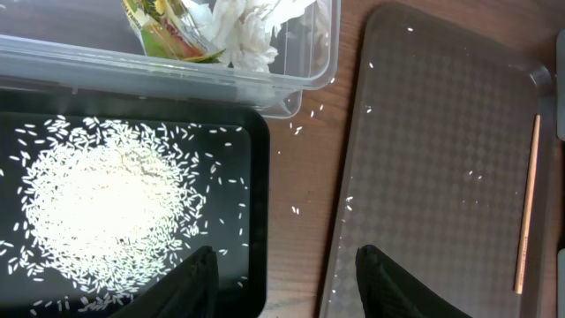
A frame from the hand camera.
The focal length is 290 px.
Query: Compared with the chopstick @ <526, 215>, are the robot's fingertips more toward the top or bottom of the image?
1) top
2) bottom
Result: 2)
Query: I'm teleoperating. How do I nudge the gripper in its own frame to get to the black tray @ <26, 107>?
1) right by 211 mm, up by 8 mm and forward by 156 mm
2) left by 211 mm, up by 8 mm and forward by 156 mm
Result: 2)
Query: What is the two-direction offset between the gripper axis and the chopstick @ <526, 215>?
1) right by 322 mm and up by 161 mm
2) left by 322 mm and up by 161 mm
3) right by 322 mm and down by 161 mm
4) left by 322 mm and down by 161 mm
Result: 3)
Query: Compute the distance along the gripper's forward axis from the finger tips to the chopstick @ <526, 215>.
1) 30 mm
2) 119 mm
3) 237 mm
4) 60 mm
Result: 3)
